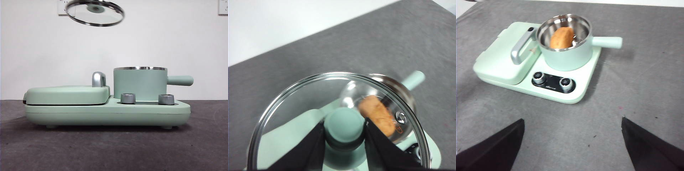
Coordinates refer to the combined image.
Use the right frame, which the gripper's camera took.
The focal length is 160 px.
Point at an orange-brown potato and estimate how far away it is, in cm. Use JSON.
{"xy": [561, 37], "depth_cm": 43.3}
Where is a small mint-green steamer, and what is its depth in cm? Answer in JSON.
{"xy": [566, 53], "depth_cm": 41.2}
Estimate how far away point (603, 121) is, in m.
0.424
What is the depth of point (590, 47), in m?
0.455
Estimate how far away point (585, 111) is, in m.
0.448
